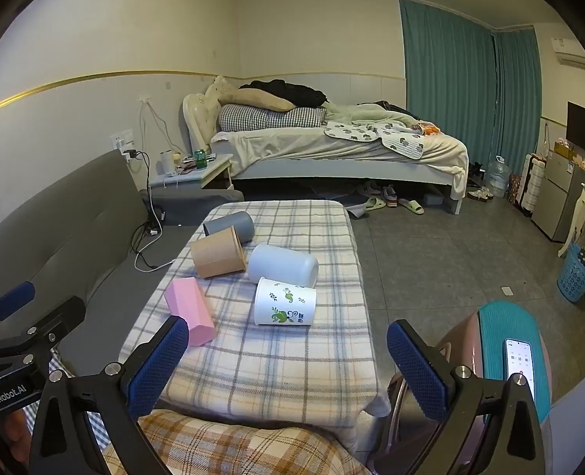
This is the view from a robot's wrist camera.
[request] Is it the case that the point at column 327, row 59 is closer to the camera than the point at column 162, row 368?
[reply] no
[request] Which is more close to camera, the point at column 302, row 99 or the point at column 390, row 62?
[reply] the point at column 302, row 99
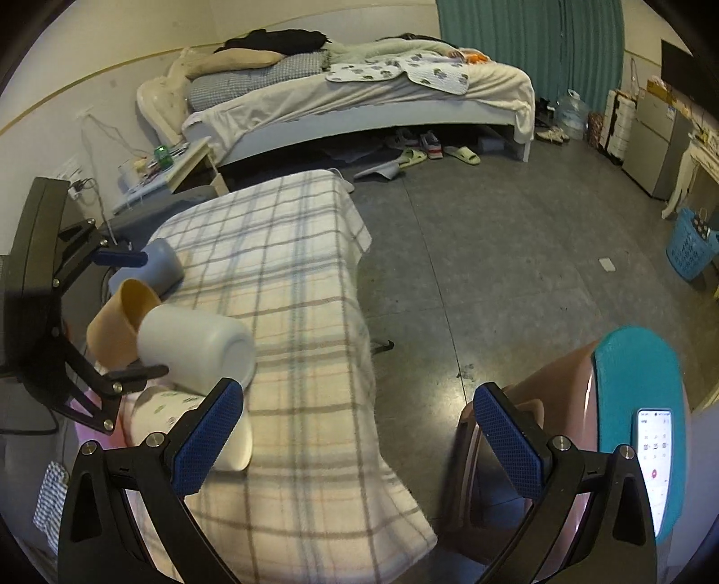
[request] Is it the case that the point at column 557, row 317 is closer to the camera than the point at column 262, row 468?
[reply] no
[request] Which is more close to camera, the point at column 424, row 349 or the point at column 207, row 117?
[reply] the point at column 424, row 349
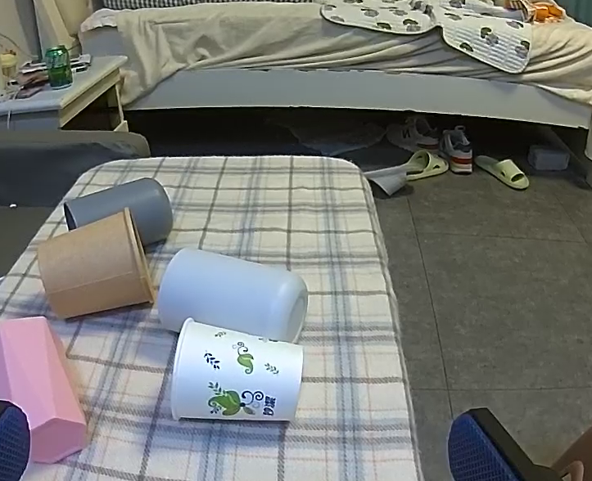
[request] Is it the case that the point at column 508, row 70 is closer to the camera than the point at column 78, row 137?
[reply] no
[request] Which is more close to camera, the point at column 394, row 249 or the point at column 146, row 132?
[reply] the point at column 394, row 249
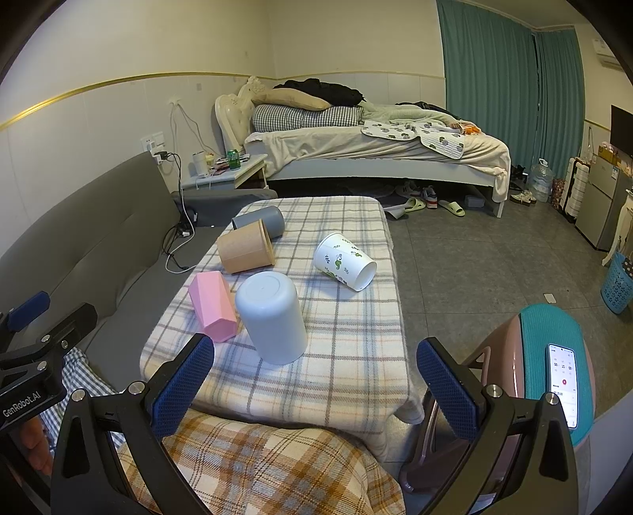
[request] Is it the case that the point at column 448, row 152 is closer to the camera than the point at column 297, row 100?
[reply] yes
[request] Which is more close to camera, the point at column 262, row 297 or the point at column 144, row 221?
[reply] the point at column 262, row 297
